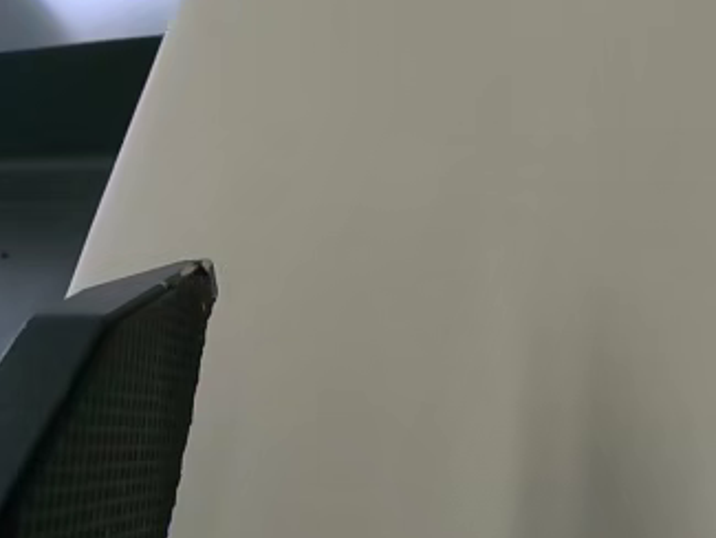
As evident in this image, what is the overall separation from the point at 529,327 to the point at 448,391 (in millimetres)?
22

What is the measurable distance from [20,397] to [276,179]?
0.550 ft

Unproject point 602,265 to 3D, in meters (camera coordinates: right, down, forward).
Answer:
(0.053, -0.001, 0.182)

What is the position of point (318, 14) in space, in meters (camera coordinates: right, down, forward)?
(-0.012, -0.077, 0.261)

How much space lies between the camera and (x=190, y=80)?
26.6cm

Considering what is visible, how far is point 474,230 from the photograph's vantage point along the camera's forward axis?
0.655ft

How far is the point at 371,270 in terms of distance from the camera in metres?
0.205

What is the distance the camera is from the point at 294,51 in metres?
0.257

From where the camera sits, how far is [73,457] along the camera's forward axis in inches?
2.68

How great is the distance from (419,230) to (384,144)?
3.0cm

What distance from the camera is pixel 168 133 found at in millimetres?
258

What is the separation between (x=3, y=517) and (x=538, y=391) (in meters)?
0.129

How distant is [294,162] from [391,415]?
8.1 cm

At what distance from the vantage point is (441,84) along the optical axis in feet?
0.746

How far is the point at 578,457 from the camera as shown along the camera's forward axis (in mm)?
165

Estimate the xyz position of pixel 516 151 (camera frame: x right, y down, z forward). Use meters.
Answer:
(0.039, -0.029, 0.207)

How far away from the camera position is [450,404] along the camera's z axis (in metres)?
0.181

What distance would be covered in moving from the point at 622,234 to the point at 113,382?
0.135 metres
